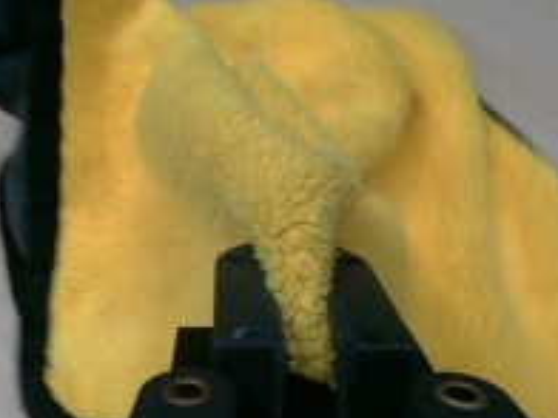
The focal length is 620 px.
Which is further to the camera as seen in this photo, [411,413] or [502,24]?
[502,24]

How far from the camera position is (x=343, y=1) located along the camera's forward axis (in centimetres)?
29.9

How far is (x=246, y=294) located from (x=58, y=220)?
102 mm

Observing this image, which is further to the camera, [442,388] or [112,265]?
[112,265]

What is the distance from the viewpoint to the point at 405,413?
2.77 inches

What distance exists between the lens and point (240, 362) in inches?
2.92

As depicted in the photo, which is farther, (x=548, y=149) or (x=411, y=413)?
(x=548, y=149)

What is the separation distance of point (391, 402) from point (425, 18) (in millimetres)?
216

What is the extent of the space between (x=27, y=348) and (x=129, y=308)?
3.8 cm

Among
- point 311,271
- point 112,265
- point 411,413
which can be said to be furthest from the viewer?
point 112,265

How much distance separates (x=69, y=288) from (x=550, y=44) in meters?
0.217

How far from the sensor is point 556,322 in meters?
0.175

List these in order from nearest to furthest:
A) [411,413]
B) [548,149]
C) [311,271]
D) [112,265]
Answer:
[411,413] < [311,271] < [112,265] < [548,149]

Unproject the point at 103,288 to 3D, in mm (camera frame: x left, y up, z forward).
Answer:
(48, -22, 164)

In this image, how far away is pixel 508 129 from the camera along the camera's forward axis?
23.1 centimetres

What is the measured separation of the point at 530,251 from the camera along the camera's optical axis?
19.0 centimetres

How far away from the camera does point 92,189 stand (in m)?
0.172

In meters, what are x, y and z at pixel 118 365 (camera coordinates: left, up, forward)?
(0.042, -0.041, 0.155)

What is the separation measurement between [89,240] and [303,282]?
0.096 meters

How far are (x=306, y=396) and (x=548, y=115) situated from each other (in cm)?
19.4

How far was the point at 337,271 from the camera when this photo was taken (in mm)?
96

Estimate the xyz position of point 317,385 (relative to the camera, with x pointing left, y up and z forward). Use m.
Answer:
(-0.005, -0.024, 0.083)

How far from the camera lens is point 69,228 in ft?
0.561
